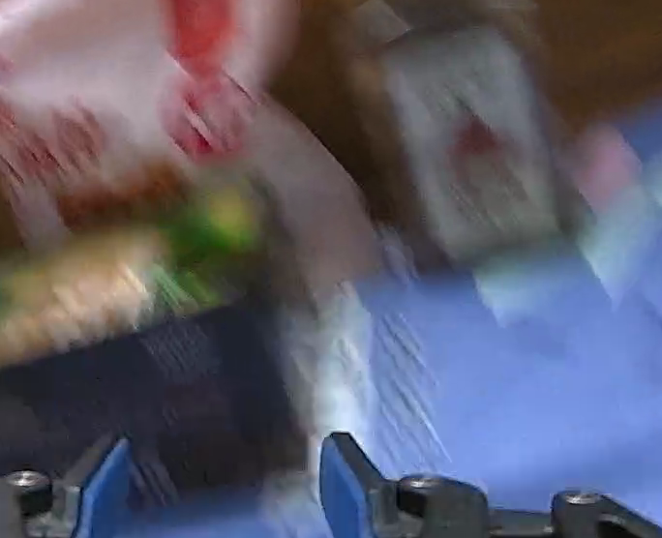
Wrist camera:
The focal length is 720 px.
Q: Which one is more distant from the lens: the basket at column 96, row 403 or the spot at pixel column 1, row 521?
A: basket at column 96, row 403
Q: How far away from the viewer does the spot at pixel column 240, row 184 sit (mm)?
A: 342
Q: I need the actual distance from the spot at pixel column 440, row 293 to the basket at column 96, row 403, not the on-screen one. Answer in mm.
A: 171
Q: I want to know how far the spot at pixel column 306, row 282 is from the spot at pixel column 621, row 7. Answer in mm.
A: 250
Q: How much distance separates the camera from the spot at pixel column 306, row 282 (mm)?
A: 363
Q: How far from the spot at pixel column 91, row 29 is the spot at pixel column 70, row 90 (mm)?
A: 34
Q: Between the spot at pixel column 240, row 184 and the spot at pixel column 1, row 521, what's the distance (mm)?
A: 274
Q: Is the spot at pixel column 440, row 293 in excess of 200mm from the lens? Write 1 for yes and 0 for no.
A: 1
